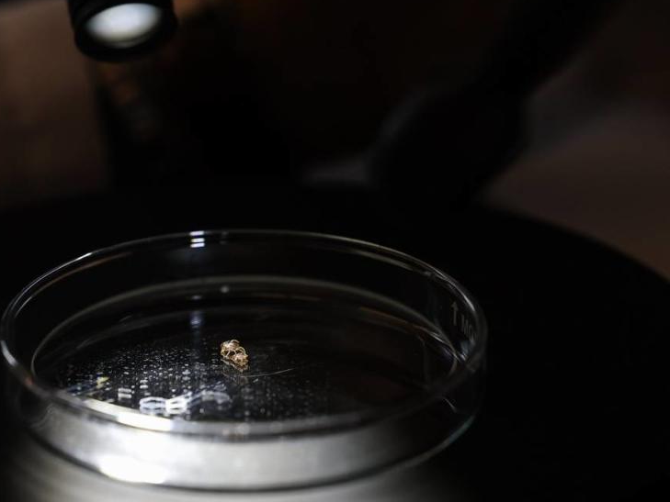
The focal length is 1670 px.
Check the length of the clear glass petri dish seen at (x=257, y=407). 97 mm.
